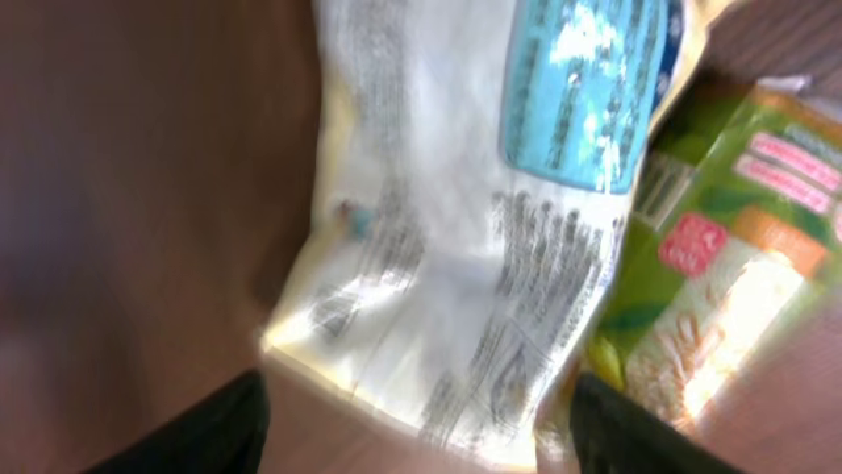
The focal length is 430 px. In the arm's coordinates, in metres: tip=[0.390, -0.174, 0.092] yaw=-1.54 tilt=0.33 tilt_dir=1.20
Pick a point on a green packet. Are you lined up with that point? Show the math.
Green packet: at (729, 267)
Going straight down, the gripper lands at: (487, 250)
Error right in the picture ≈ 0.071 m
Error up in the picture ≈ 0.022 m, after correcting for the viewing angle (in raw pixels, the point is below the landing spot)
Picture right, in the arm's axes = (cos(yaw), sin(yaw)) = (cos(-1.54), sin(-1.54)) = (0.031, -1.000)
Picture up, in the arm's axes = (-sin(yaw), cos(yaw)) = (1.000, 0.031)
Move = error right × picture right + error up × picture up = 0.071 × (0.031, -1.000) + 0.022 × (1.000, 0.031) = (0.024, -0.070) m
Goal = tip + move = (0.390, -0.174) + (0.024, -0.070) = (0.414, -0.244) m
Distance to move = √(0.024² + (-0.070)²) = 0.074 m
Lined up (within 0.02 m)? 0.074 ≥ 0.02, so no
